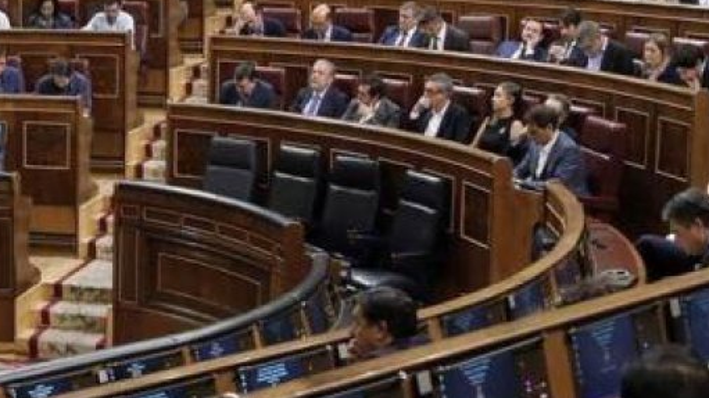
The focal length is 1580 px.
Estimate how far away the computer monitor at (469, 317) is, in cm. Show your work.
Edge pixels: (441, 326), (504, 310)
Actual size ≈ 19.9 cm
Apparent size = √((504 - 441)² + (326 - 310)²) = 65 px
Depth = focal length · actual size / apparent size = 1580 · 19.9 / 65 = 483.7 cm
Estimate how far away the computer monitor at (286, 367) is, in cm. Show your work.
Edge pixels: (235, 381), (336, 358)
Actual size ≈ 29.0 cm
Apparent size = √((336 - 235)² + (381 - 358)²) = 104 px
Depth = focal length · actual size / apparent size = 1580 · 29.0 / 104 = 440.6 cm
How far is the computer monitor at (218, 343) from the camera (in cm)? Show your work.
Edge pixels: (191, 352), (253, 339)
Actual size ≈ 22.0 cm
Apparent size = √((253 - 191)² + (352 - 339)²) = 63 px
Depth = focal length · actual size / apparent size = 1580 · 22.0 / 63 = 551.7 cm
